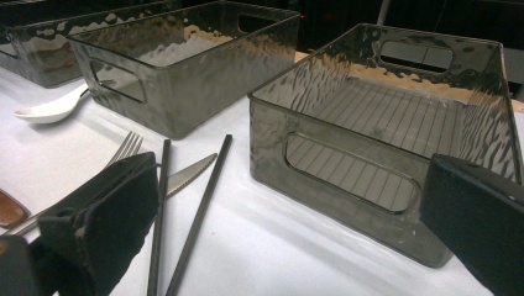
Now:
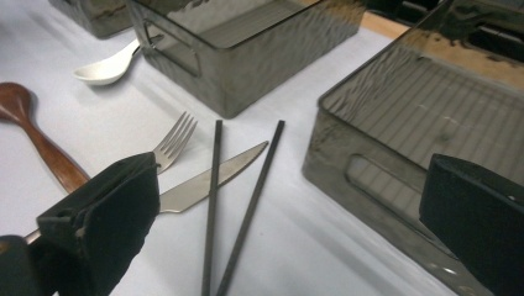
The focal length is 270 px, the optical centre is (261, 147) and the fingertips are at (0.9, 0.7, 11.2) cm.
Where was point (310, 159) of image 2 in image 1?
[255, 158]
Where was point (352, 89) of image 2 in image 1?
[284, 90]
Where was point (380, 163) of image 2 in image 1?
[312, 136]
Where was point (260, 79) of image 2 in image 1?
[205, 100]
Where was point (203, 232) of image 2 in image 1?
[150, 241]
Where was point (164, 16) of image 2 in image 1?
[109, 50]
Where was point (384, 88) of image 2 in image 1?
[321, 99]
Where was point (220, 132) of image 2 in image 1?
[168, 150]
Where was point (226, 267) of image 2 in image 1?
[176, 269]
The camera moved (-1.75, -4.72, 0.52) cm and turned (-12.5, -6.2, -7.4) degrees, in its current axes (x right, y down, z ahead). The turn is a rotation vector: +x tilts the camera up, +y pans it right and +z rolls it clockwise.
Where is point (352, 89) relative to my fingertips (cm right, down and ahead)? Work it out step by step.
In image 1: (284, 90)
Lens distortion: small
Corrected for the turn = (284, 90) rotated by (12.5, 6.2, 7.4) degrees = (329, 29)
Shift in y = 29 − 89 = -60 px
Pixels from centre = 29 − 147 = -118 px
Depth = (focal length × move down − pixels from centre × move ahead) / shift = (270 × (-4.72) − (-118) × 0.52) / (-60) = (-1274.4 − (-61.36)) / (-60) = -1213.04 / (-60) = 20.2 cm
Right of the camera = (x − centre x) × depth / focal length = (352 − 261) × 20.2 / 270 = 6.8 cm
Down from the camera = (y − centre y) × depth / focal length = (89 − 147) × 20.2 / 270 = -4.3 cm
From the fingertips = (right, down, depth) − fingertips = (6.8, -4.3, 20.2) − (0.9, 0.7, 11.2) = (5.9, -5.0, 9.0) cm
Is that point where the fingertips would close? no
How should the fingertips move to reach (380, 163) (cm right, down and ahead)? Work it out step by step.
In image 1: (312, 136)
Lens distortion: small
Corrected for the turn = (312, 136) rotated by (12.5, 6.2, 7.4) degrees = (350, 84)
Shift in y = 84 − 163 = -79 px
Pixels from centre = 84 − 147 = -63 px
Depth = (focal length × move down − pixels from centre × move ahead) / shift = (270 × (-4.72) − (-63) × 0.52) / (-79) = (-1274.4 − (-32.76)) / (-79) = -1241.64 / (-79) = 15.7 cm
Right of the camera = (x − centre x) × depth / focal length = (380 − 261) × 15.7 / 270 = 6.9 cm
Down from the camera = (y − centre y) × depth / focal length = (163 − 147) × 15.7 / 270 = 0.9 cm
From the fingertips = (right, down, depth) − fingertips = (6.9, 0.9, 15.7) − (0.9, 0.7, 11.2) = (6.0, 0.2, 4.5) cm
Is that point where the fingertips would close? no
